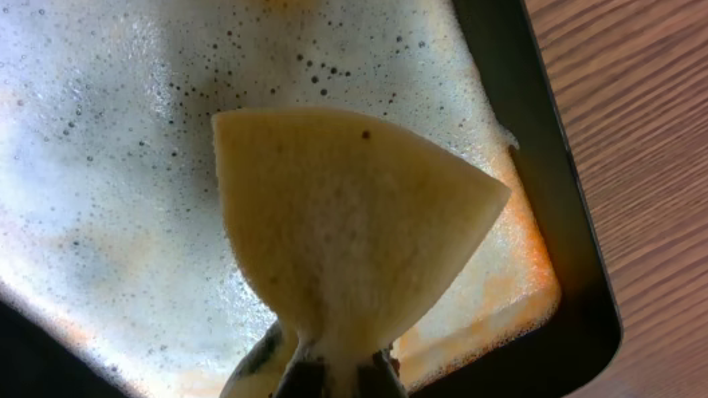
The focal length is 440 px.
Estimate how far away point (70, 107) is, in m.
0.13
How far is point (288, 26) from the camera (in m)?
0.12
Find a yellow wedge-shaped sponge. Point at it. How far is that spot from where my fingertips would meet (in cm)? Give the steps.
Where the fingertips would meet: at (338, 350), depth ~ 9.5 cm
Yellow wedge-shaped sponge: at (350, 220), depth ~ 8.5 cm
Ahead = object depth - fingertip depth = 8.5 - 9.5 = -1.0 cm
Right of the fingertips ~ 0.2 cm
Down from the fingertips ~ -2.9 cm
Distance = sqrt(ahead**2 + right**2 + down**2) = sqrt((-1.0)**2 + 0.2**2 + (-2.9)**2) = 3.1 cm
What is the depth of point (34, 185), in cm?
13.4
